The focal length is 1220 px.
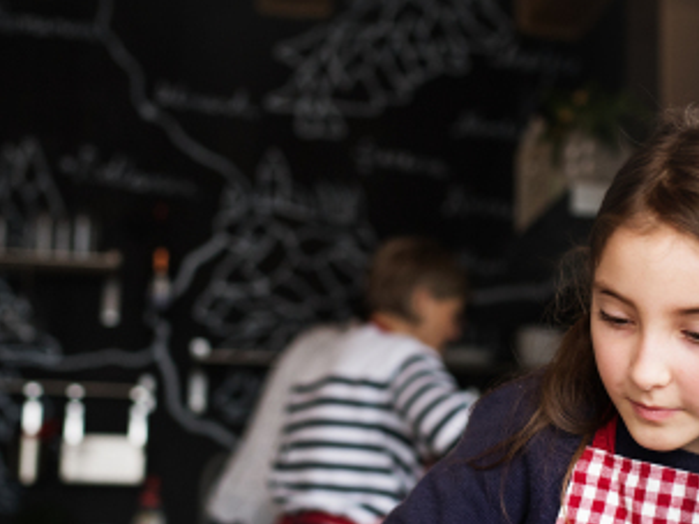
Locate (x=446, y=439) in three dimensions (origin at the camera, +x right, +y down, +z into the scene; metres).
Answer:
(0.14, 0.25, 1.70)

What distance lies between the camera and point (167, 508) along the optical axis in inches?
144

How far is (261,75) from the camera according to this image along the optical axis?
13.1 feet

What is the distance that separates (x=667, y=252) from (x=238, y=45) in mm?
3382

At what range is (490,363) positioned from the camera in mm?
3687

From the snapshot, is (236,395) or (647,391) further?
(236,395)

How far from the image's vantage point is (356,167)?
156 inches

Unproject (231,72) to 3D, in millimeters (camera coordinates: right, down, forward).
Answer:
(-375, -604, 3991)

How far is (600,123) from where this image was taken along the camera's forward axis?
272 centimetres

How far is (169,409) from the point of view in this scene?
3.71m

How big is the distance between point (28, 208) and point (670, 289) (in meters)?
3.25

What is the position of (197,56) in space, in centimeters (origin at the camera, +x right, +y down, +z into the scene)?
(-48, -65, 398)

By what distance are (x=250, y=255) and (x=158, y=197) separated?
33 centimetres

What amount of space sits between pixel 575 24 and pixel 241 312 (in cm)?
148

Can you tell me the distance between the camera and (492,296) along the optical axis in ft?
12.9

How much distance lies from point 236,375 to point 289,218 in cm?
53

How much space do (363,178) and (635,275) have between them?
10.6 feet

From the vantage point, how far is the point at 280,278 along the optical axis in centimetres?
384

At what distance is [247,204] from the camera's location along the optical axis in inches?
153

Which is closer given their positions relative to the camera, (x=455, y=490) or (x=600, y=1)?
(x=455, y=490)
